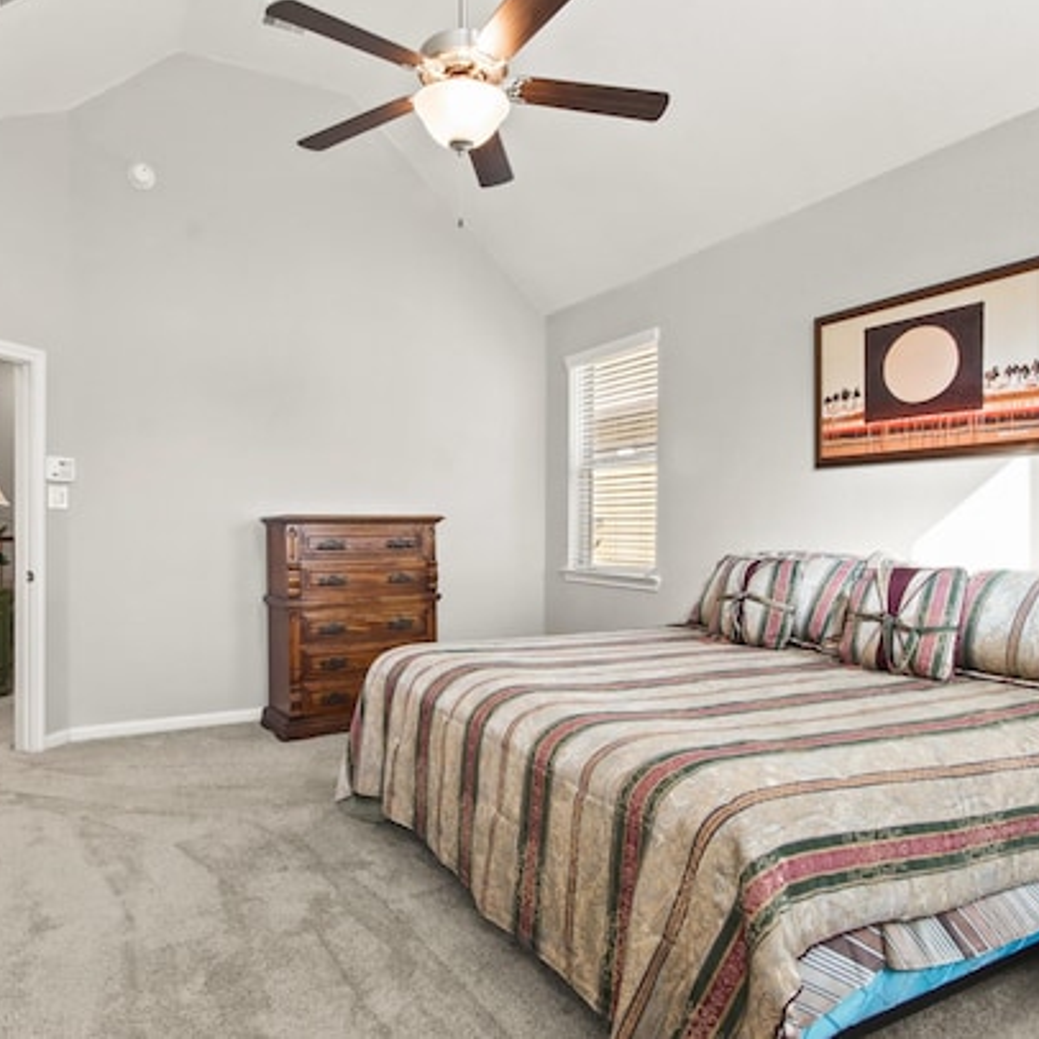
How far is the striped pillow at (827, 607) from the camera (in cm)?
312.8
